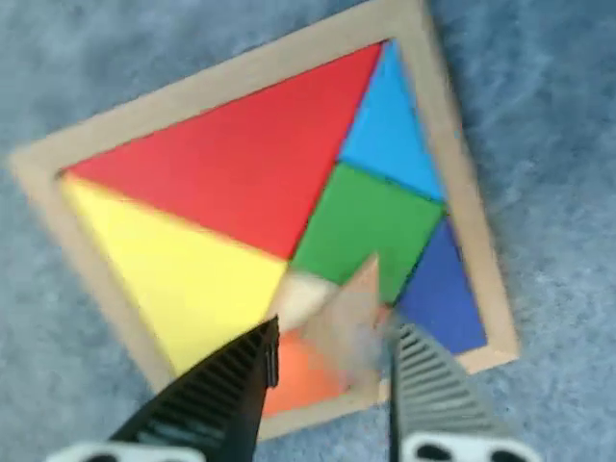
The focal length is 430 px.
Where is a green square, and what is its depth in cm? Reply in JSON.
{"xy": [364, 216], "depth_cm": 12.6}
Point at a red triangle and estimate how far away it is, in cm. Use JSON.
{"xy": [241, 168], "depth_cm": 12.0}
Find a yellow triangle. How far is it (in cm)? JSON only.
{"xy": [199, 286], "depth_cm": 13.7}
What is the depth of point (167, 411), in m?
0.084
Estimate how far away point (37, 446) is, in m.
0.179
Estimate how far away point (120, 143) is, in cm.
11.8
